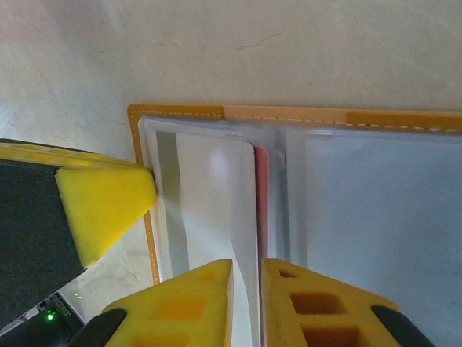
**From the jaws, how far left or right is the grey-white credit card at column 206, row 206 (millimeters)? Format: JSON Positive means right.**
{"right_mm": -16}

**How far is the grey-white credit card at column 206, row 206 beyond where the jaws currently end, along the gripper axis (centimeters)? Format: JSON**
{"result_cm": 3.5}

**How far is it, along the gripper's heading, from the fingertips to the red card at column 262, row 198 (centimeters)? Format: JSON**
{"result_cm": 1.9}

